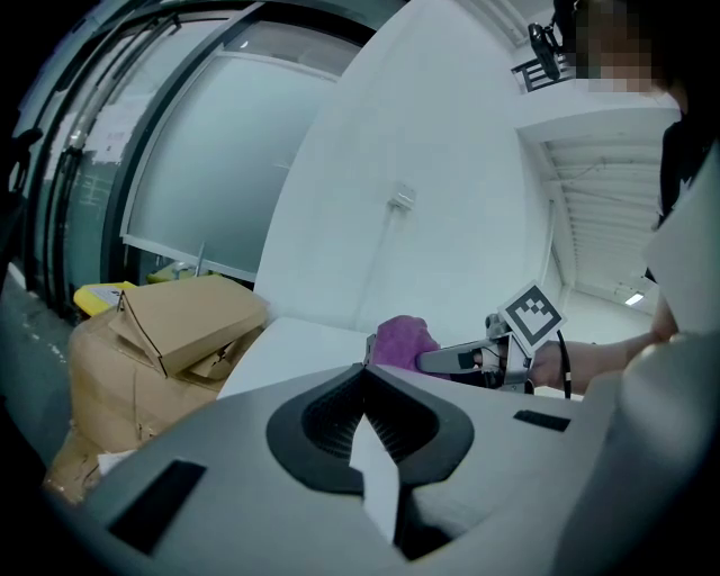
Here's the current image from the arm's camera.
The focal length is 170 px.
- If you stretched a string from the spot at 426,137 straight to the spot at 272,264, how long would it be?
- 75.3cm.
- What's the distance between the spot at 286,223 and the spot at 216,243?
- 50.4cm.
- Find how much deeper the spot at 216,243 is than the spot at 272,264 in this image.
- 18.7cm.
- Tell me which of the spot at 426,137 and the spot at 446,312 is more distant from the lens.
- The spot at 446,312.
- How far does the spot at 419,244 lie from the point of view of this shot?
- 62.8cm.
